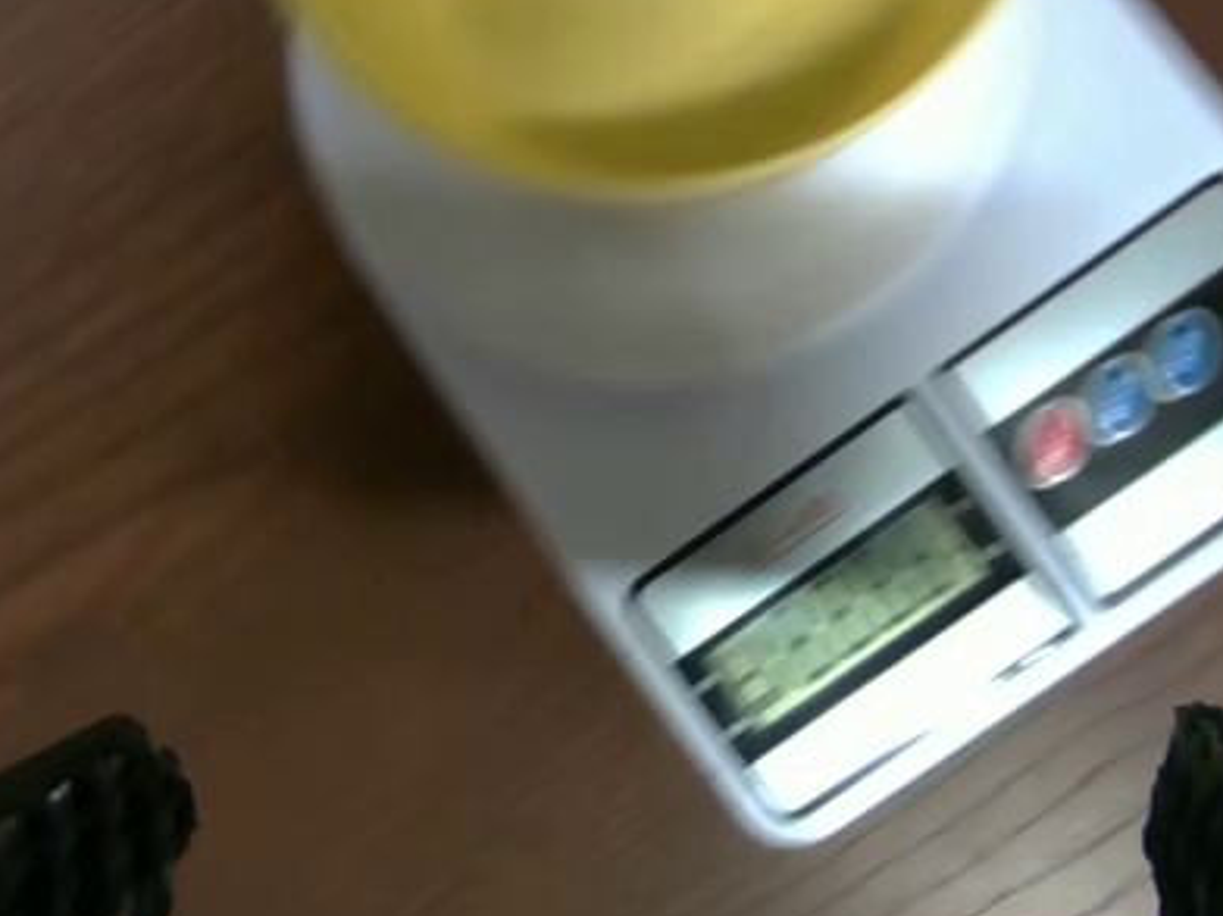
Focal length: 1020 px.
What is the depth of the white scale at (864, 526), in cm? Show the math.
Physical span ≈ 15.3 cm
Edge pixels: (506, 482), (1166, 23)
Apparent span = √((1166 − 506)² + (482 − 23)²) = 804 px
Depth = focal length × physical span ÷ apparent span = 1020 × 15.3 ÷ 804 = 19.4 cm
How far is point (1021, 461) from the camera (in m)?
0.190
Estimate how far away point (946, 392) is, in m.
0.190
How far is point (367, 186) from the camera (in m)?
0.191
